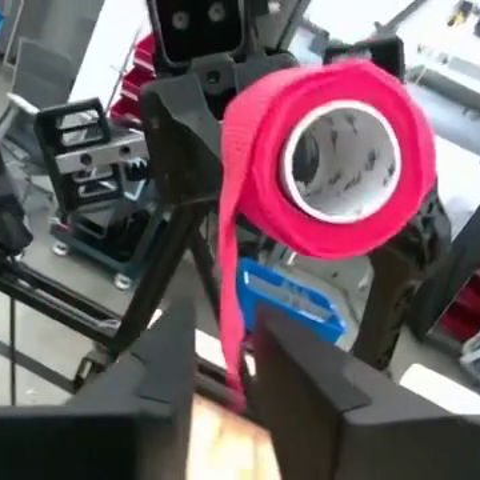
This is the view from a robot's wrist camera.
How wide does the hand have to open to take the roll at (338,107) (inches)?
2.1 in.

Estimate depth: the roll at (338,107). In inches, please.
4.0 in.

